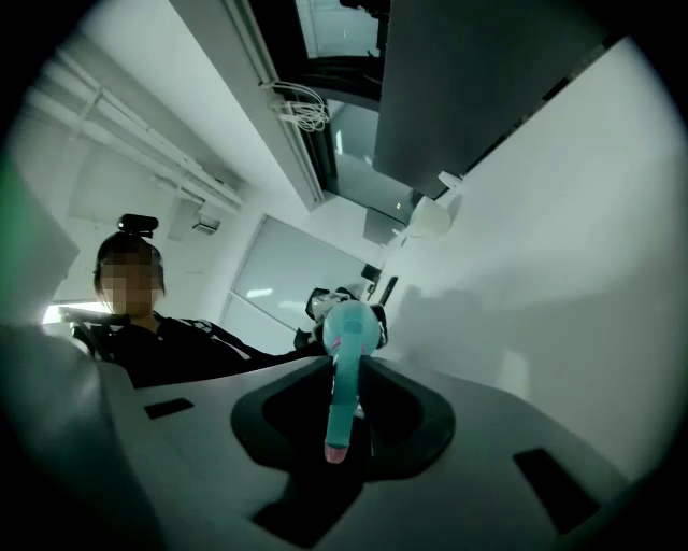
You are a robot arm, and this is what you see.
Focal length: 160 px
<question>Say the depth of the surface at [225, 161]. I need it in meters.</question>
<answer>1.346 m</answer>
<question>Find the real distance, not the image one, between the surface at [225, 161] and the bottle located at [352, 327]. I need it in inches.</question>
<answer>89.3 in</answer>
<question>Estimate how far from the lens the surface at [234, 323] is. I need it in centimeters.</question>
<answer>195.3 cm</answer>
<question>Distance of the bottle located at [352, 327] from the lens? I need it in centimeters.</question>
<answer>11.1 cm</answer>
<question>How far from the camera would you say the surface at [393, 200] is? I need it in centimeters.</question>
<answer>177.8 cm</answer>
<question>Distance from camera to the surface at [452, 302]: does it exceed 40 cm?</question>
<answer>No</answer>
